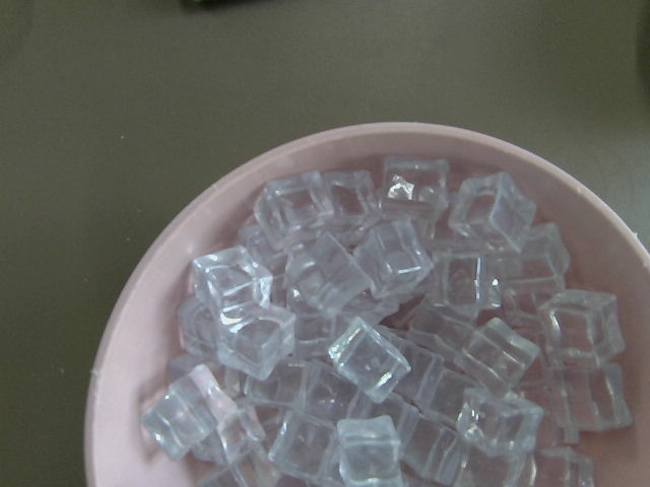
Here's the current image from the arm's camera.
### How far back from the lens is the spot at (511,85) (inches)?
about 10.3 in

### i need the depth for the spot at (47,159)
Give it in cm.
about 24.4 cm

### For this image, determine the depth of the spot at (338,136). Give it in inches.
about 6.1 in

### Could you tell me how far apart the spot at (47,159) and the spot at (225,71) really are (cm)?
about 10.4 cm

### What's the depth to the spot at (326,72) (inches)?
about 10.0 in

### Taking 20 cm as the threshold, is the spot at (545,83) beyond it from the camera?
yes

